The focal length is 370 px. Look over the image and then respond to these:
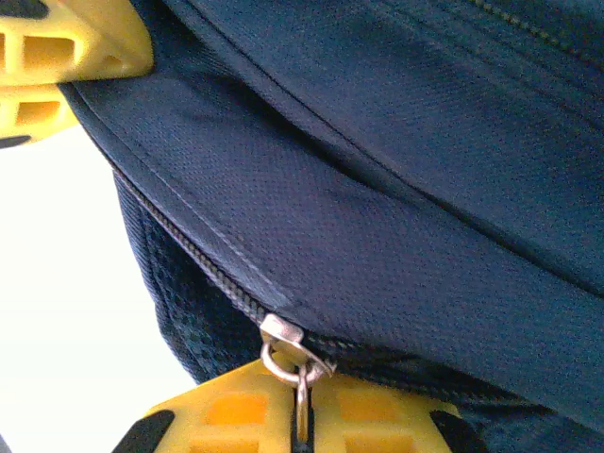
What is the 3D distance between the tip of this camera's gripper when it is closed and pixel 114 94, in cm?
8.7

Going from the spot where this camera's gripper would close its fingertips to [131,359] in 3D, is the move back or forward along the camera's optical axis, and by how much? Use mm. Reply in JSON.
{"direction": "forward", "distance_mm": 81}

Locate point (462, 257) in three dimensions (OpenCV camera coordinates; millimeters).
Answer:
(33, 6, 77)

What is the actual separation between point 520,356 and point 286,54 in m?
0.083

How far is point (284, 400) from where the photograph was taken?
67 millimetres

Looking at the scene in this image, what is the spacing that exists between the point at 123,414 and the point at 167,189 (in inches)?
5.46

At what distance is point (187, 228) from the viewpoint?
82mm

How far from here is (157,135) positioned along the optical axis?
90 mm

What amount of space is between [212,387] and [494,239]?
66 mm

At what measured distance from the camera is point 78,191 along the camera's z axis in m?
0.206

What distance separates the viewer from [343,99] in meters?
0.086

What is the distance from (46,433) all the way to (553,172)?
0.798 ft

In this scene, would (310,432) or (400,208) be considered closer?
(310,432)

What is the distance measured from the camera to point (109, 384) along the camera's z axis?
0.581 feet

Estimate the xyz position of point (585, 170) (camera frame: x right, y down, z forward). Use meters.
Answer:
(0.060, -0.013, 0.078)

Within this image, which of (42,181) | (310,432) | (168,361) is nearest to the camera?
(310,432)

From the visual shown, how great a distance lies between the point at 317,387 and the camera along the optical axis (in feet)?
0.234

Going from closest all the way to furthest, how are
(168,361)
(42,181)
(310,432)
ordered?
(310,432)
(168,361)
(42,181)

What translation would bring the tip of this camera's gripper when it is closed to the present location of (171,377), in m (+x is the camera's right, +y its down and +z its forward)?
(-0.059, 0.030, 0.070)

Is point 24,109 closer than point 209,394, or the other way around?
point 209,394

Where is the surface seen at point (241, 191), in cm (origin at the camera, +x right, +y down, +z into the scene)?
(-1.4, -0.9, 8.2)

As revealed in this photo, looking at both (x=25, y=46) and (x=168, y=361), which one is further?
(x=168, y=361)

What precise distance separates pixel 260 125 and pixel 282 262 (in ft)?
0.118

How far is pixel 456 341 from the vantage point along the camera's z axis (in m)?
0.072

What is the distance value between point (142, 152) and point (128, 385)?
0.430ft

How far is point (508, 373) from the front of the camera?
0.071m

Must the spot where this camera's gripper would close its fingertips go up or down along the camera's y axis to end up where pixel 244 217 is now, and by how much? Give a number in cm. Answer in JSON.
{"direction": "up", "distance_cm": 3.8}
